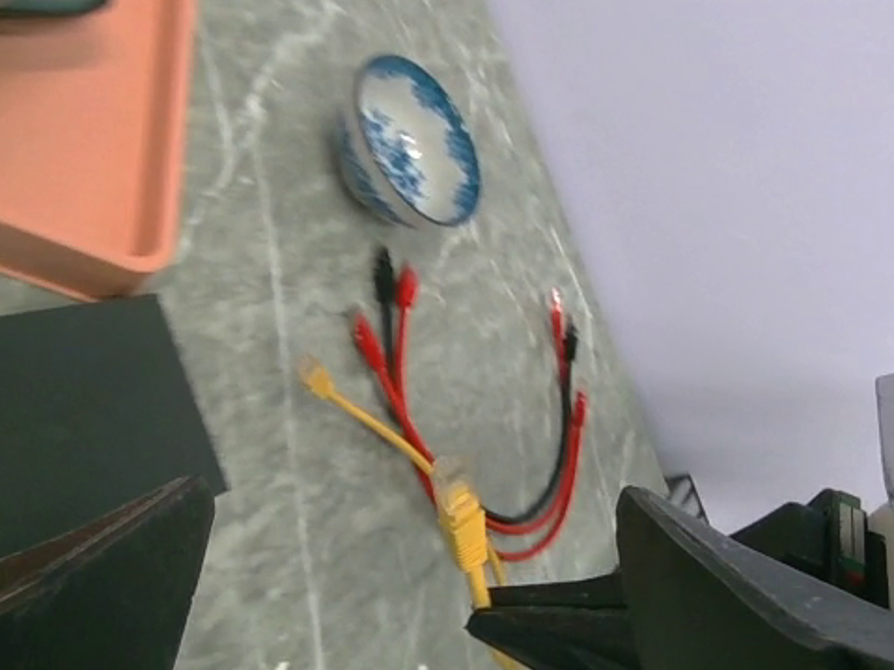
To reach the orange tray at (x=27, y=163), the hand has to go left.
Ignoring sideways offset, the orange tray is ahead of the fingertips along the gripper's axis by 20.3 centimetres.
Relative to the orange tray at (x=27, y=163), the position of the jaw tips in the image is lower.
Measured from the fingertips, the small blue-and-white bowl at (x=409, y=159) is 43.1 centimetres away.
